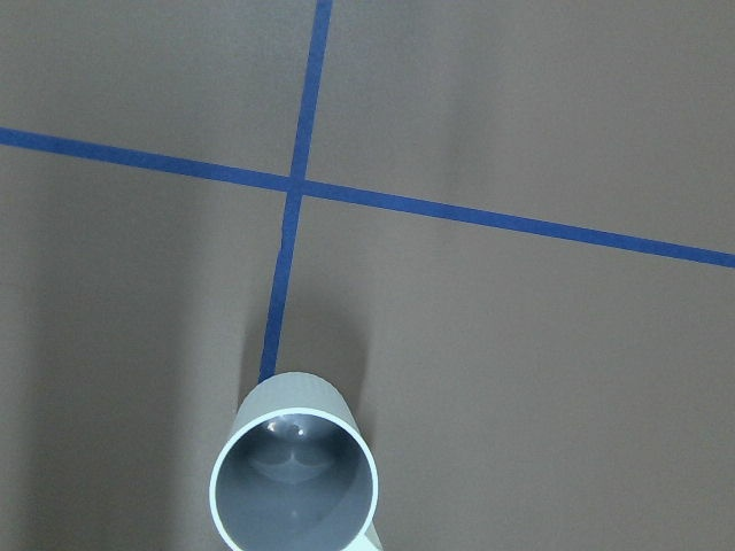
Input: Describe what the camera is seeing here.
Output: The camera looks down at a plain greyish surface with two lines crossing on it. A pale, smooth cup stands near the bottom edge, with its open top facing the camera. Soft shadows fall across the surface.
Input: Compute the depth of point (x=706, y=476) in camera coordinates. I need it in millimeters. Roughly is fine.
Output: Point (x=706, y=476) sits about 399 millimeters away.
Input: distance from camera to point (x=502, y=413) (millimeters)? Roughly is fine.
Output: Close to 371 millimeters.
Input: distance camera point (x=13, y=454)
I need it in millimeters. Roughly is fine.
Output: Around 324 millimeters.
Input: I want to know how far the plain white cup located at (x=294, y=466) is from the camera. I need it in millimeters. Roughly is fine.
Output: Around 334 millimeters.
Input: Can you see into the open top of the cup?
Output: Yes, the inside of the cup is visible.
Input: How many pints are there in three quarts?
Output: There are six pints in three quarts.
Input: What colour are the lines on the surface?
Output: Dark blue
